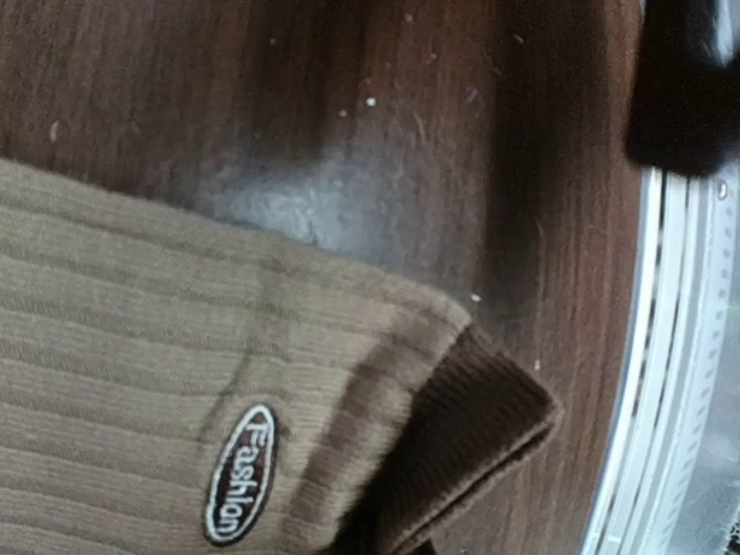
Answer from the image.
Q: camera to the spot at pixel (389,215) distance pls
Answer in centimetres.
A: 8.9 centimetres
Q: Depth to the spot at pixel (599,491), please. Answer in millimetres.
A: 162 millimetres
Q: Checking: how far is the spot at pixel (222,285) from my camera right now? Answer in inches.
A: 2.7 inches
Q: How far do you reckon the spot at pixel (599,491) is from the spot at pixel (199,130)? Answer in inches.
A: 7.2 inches
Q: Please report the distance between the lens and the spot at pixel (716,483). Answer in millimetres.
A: 299 millimetres
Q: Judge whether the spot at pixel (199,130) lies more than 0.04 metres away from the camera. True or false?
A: true
